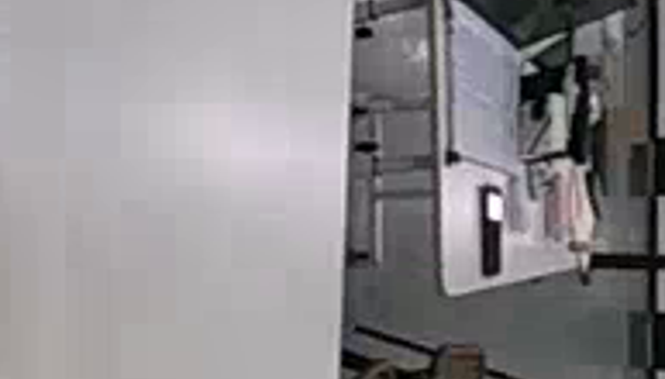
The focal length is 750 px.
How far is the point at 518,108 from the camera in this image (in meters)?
1.439

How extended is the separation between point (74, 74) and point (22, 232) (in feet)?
0.274

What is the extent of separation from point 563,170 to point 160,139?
49.06 inches

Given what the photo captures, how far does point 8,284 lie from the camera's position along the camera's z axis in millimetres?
323

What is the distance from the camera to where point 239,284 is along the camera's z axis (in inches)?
18.73

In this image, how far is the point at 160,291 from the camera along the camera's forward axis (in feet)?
1.350

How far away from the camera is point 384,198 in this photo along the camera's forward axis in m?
2.473

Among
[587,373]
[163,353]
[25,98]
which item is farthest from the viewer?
[587,373]

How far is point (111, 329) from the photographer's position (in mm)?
377

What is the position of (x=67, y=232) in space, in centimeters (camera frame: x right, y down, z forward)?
(-12.8, 2.1, 35.6)

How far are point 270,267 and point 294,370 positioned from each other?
8.1 centimetres

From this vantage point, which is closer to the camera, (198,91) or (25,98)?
(25,98)

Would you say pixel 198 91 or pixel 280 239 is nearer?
pixel 198 91

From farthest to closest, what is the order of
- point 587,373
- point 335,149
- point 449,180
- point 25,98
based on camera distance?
1. point 587,373
2. point 449,180
3. point 335,149
4. point 25,98

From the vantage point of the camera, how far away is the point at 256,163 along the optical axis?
50.1 cm

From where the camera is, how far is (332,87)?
1.958ft

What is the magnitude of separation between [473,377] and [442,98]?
3.602ft

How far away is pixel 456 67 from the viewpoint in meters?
1.157

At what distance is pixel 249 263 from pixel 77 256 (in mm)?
147

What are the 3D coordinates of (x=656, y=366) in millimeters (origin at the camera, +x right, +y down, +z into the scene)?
(3912, 2157, 9016)

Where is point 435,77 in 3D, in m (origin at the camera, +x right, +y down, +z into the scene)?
(0.151, -0.163, 1.120)

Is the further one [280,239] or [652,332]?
[652,332]

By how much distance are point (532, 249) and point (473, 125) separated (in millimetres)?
457
